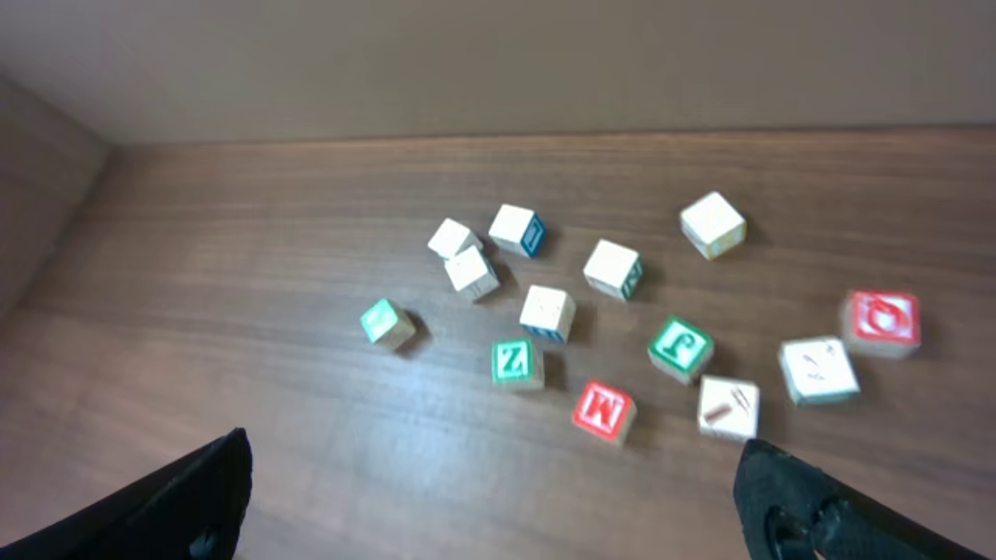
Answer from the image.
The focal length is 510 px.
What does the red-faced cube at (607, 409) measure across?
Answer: 0.034 m
